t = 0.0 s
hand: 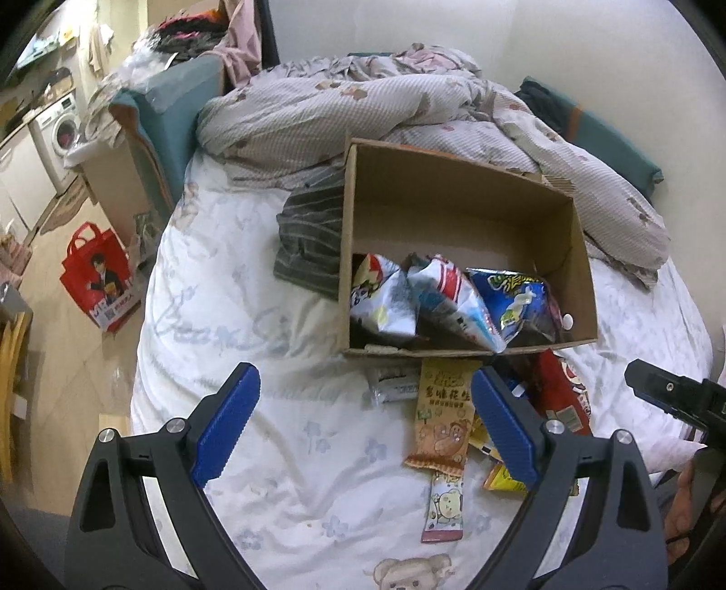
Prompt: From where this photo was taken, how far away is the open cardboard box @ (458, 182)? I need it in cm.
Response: Approximately 27.6 centimeters.

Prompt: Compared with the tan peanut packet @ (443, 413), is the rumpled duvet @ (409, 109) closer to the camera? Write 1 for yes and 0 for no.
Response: 0

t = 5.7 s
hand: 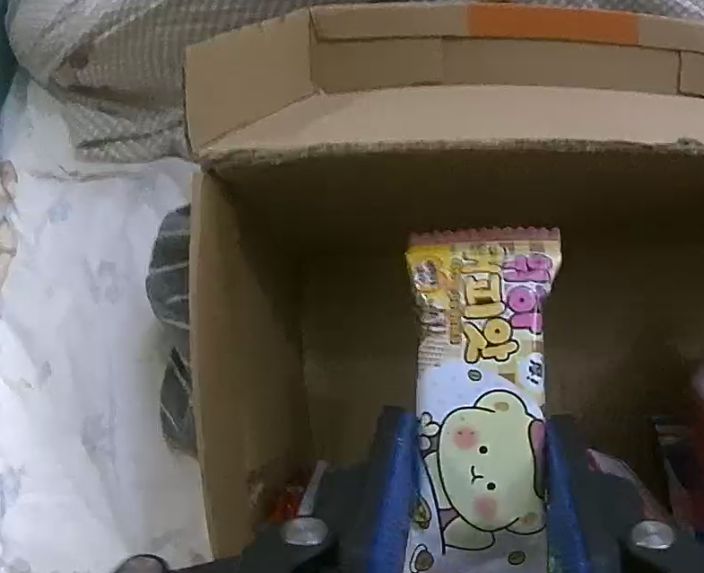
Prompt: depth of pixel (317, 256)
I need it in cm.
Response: Approximately 22.5 centimeters.

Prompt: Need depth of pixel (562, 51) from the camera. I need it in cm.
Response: Approximately 26.6 centimeters.

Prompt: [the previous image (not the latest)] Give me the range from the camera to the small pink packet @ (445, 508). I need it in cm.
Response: Approximately 18.7 centimeters.

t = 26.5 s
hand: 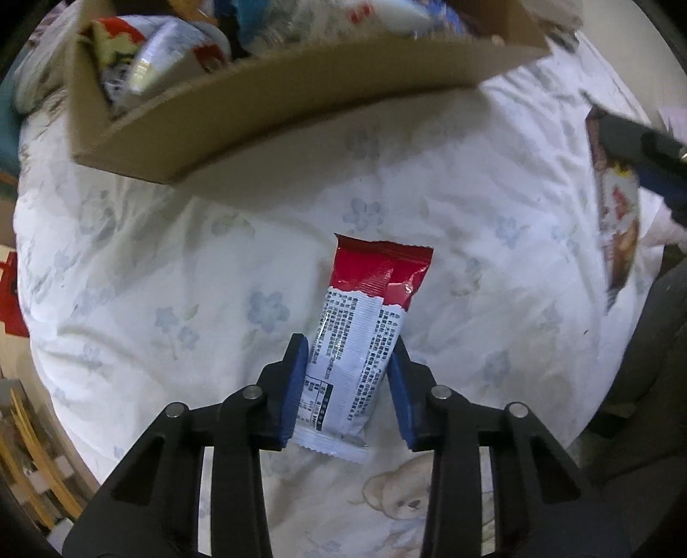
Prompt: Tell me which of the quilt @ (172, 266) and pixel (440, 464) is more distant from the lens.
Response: The quilt @ (172, 266).

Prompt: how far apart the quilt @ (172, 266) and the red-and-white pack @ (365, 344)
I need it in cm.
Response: Approximately 10.4 centimeters.

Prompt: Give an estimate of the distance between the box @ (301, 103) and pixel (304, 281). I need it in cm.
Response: Approximately 9.1 centimeters.

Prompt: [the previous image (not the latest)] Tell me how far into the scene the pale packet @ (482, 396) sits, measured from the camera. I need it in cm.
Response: Approximately 11.3 centimeters.

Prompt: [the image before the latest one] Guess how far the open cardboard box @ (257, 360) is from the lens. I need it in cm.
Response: Approximately 16.6 centimeters.

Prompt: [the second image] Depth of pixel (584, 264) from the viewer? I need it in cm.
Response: Approximately 21.5 centimeters.

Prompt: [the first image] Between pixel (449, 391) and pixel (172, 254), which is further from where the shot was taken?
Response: Pixel (172, 254).

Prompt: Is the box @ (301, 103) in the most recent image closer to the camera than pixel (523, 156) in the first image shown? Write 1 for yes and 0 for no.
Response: 1

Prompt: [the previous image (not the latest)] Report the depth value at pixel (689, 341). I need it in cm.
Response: Approximately 20.4 centimeters.

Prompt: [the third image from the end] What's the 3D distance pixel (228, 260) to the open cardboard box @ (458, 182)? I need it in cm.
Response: Approximately 29.5 centimeters.

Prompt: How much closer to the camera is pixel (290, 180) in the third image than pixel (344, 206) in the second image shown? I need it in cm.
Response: 3.7 centimeters.

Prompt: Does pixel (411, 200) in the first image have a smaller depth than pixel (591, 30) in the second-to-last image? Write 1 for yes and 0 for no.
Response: 0

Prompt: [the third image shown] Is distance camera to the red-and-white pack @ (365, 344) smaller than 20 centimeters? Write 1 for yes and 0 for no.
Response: 1

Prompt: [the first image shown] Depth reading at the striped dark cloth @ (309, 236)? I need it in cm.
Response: Approximately 31.1 centimeters.

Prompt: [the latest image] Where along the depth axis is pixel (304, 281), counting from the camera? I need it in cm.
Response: Approximately 12.3 centimeters.

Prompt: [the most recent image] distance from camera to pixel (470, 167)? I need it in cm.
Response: Approximately 13.9 centimeters.

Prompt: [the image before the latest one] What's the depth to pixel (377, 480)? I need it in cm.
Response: Approximately 9.4 centimeters.

